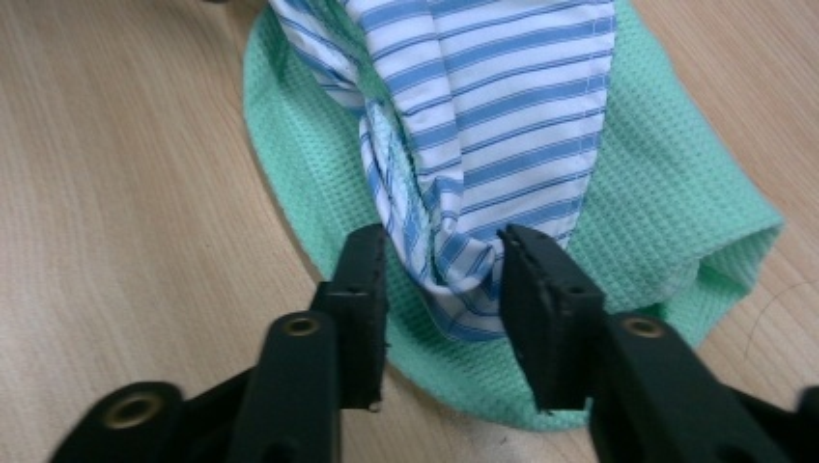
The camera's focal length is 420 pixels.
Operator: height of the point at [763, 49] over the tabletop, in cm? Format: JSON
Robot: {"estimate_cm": 0.0}
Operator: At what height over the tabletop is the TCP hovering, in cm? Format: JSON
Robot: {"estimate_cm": 1.7}
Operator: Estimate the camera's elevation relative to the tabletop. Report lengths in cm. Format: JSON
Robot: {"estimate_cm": 12.4}
